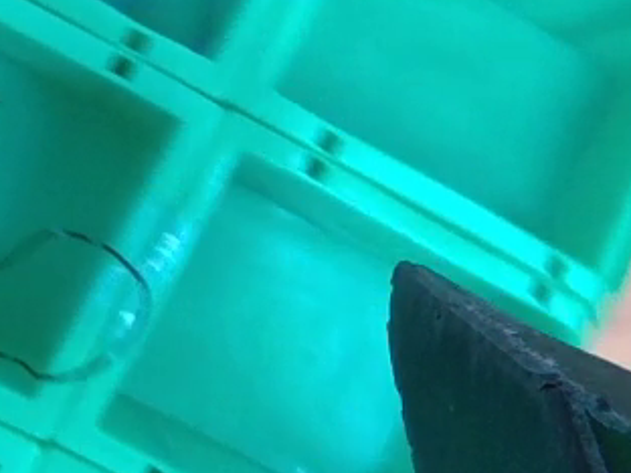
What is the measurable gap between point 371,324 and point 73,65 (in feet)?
0.56

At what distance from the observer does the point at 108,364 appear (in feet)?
0.89

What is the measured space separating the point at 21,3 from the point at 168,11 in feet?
0.32

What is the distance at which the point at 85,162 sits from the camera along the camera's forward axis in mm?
339

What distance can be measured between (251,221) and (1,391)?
0.14m

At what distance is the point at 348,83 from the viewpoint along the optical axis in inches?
14.59

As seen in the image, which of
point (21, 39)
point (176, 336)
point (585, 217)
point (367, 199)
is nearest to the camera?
point (21, 39)

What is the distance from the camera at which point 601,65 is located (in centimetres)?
40.2

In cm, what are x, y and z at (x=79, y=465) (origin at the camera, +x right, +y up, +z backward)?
(-7.4, -7.2, -27.0)

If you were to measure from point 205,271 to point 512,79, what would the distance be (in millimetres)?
156

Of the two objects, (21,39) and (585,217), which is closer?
(21,39)

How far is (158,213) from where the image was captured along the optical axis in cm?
27.3

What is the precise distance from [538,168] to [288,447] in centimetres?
16.0

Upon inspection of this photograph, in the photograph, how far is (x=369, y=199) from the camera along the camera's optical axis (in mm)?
297

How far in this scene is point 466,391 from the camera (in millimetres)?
122

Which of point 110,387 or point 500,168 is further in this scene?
point 500,168

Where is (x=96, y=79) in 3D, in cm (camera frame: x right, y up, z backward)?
(-7.2, 5.1, -27.6)

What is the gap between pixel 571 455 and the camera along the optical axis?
0.313 ft

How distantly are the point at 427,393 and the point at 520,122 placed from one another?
0.28m

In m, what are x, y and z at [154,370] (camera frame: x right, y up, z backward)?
(-0.066, -0.054, -0.354)

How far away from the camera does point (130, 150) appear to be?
34.4 cm

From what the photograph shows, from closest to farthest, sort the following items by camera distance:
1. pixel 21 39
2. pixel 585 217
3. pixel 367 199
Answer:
1. pixel 21 39
2. pixel 367 199
3. pixel 585 217

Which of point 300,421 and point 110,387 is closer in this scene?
point 110,387
